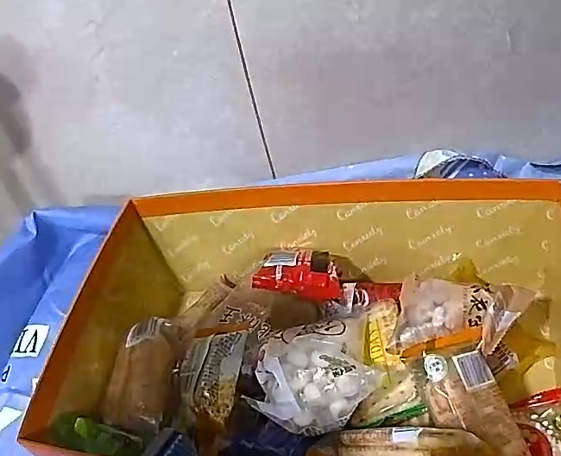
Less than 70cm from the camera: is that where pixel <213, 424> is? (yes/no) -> yes
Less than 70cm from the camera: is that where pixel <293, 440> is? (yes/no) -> yes
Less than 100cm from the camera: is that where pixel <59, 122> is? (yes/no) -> yes
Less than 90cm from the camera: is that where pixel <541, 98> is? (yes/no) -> yes
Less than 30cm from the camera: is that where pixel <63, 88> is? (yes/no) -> no
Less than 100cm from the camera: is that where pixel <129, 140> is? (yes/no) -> yes
